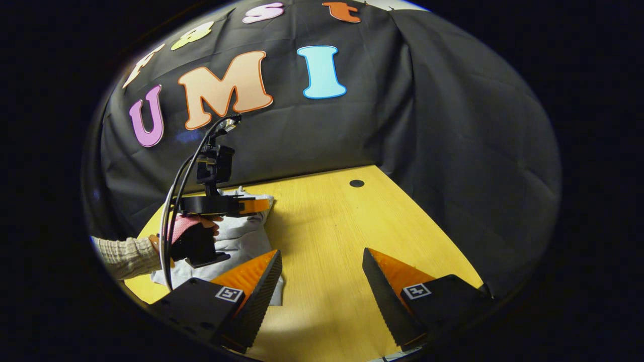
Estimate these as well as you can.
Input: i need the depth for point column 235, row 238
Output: 33.5 cm
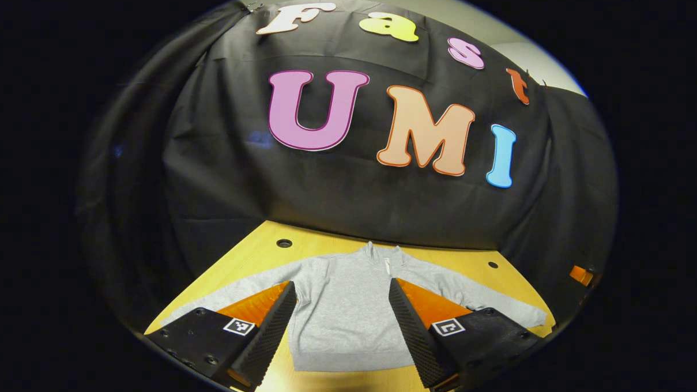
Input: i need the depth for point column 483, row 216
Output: 57.1 cm
